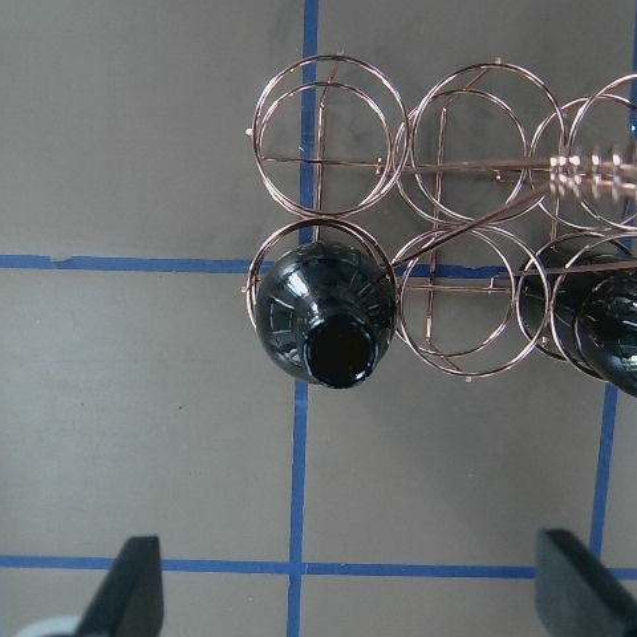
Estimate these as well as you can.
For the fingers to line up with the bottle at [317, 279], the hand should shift 0.4 centimetres to the left.
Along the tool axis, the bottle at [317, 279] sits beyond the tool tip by 13.6 centimetres.
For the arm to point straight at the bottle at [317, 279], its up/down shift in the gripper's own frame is 6.5 centimetres up.
